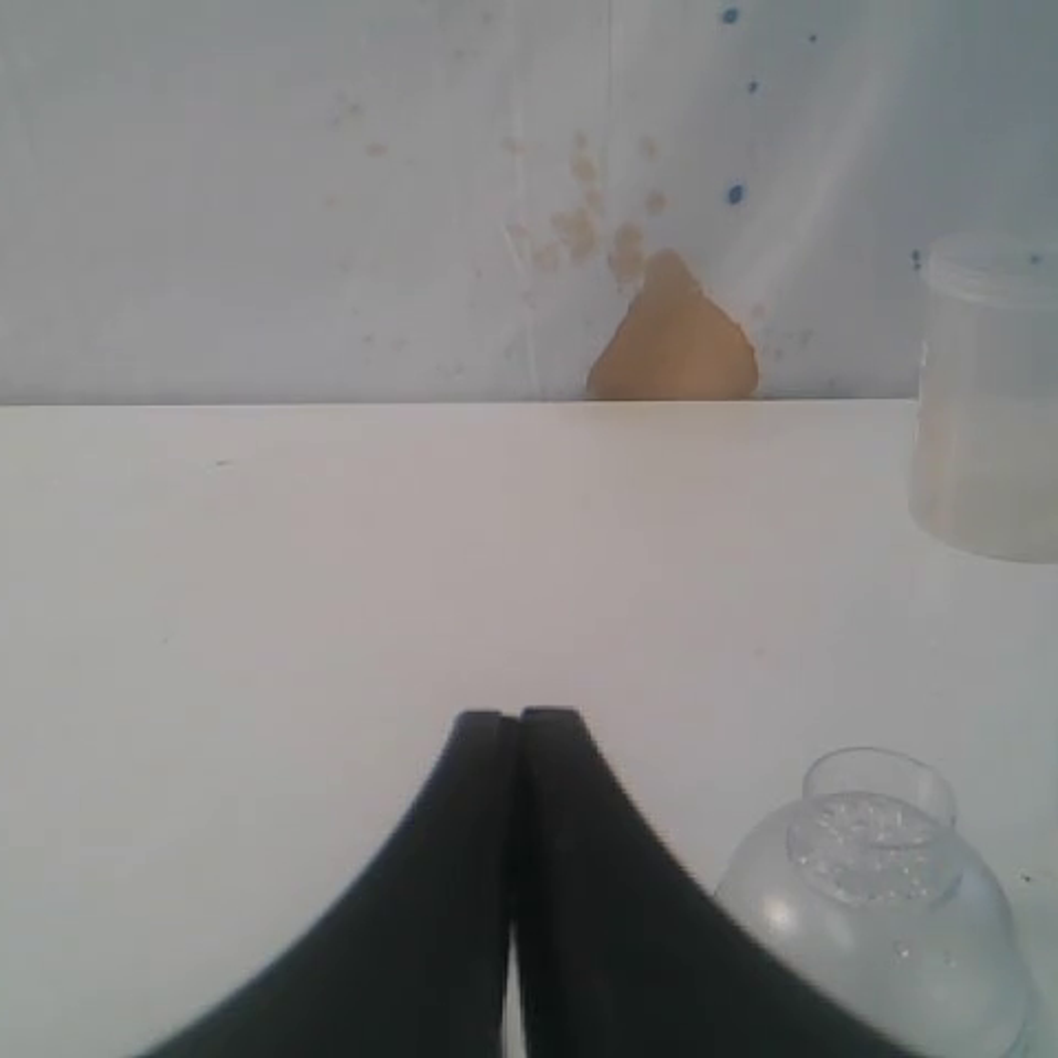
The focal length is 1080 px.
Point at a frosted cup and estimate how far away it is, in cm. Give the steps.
Location: (1021, 397)
Opposite edges: (1023, 560), (1041, 234)
Span in pixels = sqrt((1041 - 1023)^2 + (560 - 234)^2) = 326 px
Physical span ≈ 15.3 cm
Depth = focal length * physical span / span in pixels = 1080 * 15.3 / 326 = 50.7 cm
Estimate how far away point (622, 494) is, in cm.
59.7
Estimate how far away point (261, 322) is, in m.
0.707
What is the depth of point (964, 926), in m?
0.277
